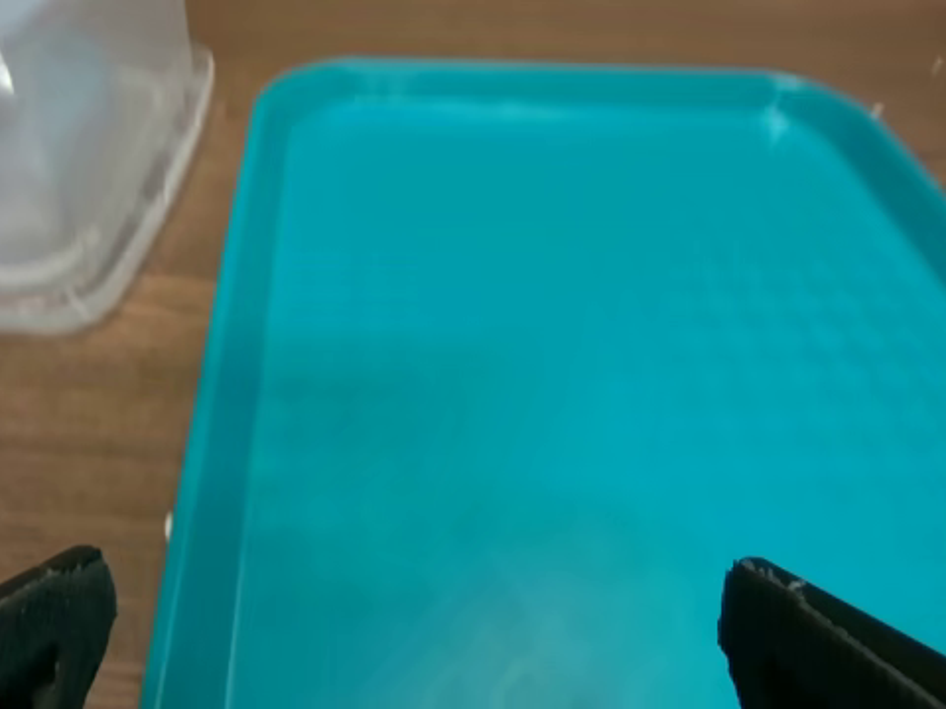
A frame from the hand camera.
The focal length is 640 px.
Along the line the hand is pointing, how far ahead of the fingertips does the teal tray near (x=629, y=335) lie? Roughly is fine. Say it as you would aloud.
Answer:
Fourteen centimetres
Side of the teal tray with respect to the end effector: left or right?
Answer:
Right
